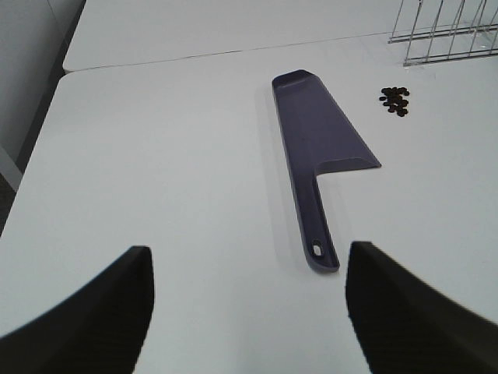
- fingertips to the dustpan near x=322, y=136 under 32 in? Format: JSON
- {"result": true}
